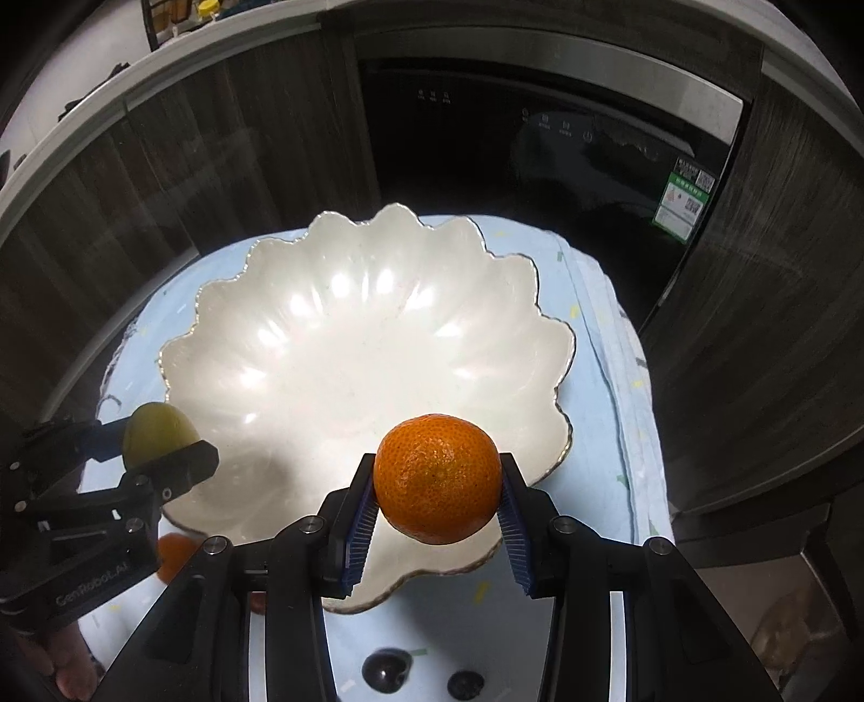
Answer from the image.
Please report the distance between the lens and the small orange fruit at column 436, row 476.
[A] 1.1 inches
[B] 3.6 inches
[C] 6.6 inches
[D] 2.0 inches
B

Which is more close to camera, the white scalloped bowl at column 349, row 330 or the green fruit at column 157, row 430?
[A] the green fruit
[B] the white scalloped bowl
A

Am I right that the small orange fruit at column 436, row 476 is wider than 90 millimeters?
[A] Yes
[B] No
B

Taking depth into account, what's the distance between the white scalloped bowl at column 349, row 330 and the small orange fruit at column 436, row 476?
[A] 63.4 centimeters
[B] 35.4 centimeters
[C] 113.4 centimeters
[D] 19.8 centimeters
D

